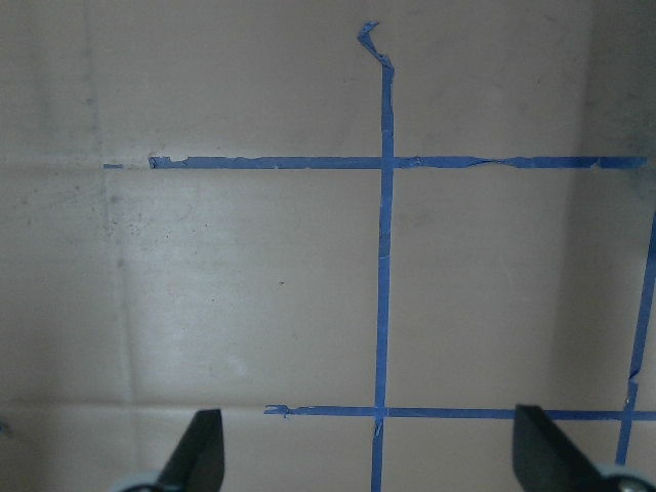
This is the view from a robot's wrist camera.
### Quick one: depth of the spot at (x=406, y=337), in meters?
0.447

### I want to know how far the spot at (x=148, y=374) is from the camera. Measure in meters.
0.466

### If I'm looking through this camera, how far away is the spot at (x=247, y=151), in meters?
0.414

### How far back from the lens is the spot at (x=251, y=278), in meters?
0.440

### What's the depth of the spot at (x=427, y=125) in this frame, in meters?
0.404

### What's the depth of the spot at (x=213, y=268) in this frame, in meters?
0.439

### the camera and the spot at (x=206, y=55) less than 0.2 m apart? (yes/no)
no

